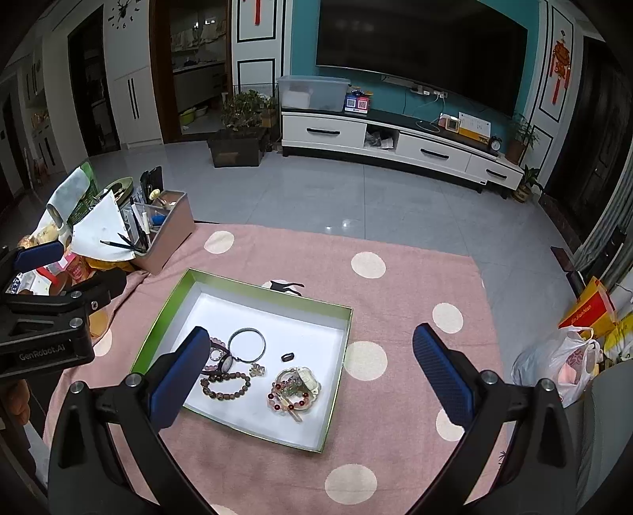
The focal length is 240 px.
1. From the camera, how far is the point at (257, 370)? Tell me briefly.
About 332 millimeters.
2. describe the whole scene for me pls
A gripper is held over a table with a pink polka dot cloth, where a shallow green-edged box holds some bracelets and other small jewelry. A cluttered organizer sits to the left and a plastic bag is off to the right. Behind is a living room with a shiny tiled floor, a TV on a teal wall and a low white cabinet.
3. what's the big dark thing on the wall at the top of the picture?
It's a large flat-screen TV.
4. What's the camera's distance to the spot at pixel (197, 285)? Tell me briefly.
It's roughly 398 millimeters from the lens.
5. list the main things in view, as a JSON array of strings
["television", "TV cabinet", "potted plants", "plastic storage bin", "polka dot tablecloth", "shallow box", "bracelets", "desk organizer", "plastic bag", "gripper jaws"]
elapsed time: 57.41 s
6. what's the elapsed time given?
57.41 s
